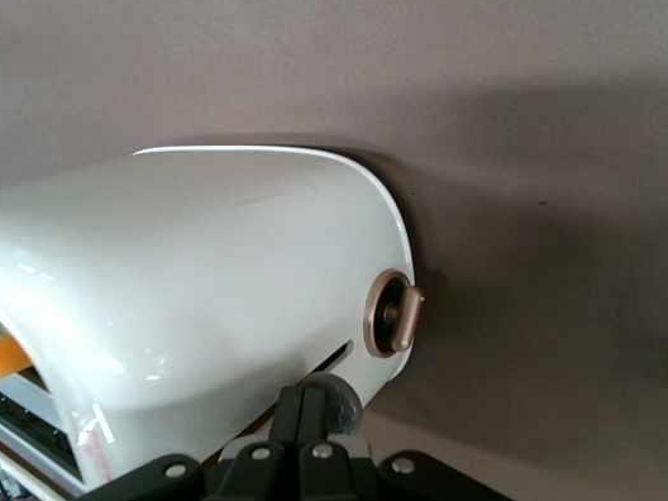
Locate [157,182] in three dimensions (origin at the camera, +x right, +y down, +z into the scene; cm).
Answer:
(-7.3, -2.8, 20.3)

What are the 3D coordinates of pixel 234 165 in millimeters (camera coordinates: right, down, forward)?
(-46, -40, 229)

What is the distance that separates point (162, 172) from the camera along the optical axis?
0.222 metres

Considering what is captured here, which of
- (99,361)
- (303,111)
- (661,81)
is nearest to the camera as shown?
(99,361)

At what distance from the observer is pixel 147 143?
34.2 centimetres

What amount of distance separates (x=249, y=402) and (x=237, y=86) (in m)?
0.191

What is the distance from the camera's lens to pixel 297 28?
0.792 ft

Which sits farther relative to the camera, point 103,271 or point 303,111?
point 303,111

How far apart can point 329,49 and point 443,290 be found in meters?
0.131

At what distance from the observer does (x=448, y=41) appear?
0.662 feet

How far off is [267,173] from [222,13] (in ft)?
0.382

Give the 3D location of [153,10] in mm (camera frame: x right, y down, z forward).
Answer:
(-110, -146, 295)

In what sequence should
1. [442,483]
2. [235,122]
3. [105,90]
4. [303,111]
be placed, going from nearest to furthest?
[442,483] < [303,111] < [235,122] < [105,90]

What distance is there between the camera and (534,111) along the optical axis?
19.2 centimetres

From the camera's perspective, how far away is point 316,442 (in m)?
0.114

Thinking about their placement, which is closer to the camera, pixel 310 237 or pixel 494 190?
pixel 310 237

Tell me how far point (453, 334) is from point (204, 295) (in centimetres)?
14.8

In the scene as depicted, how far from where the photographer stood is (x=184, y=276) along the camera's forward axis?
145 millimetres

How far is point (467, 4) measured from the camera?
0.632 ft

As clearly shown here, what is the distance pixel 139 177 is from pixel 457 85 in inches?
5.60

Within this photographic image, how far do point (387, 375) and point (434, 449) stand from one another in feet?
0.273

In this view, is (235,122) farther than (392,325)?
Yes

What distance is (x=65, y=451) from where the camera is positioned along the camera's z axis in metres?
0.201
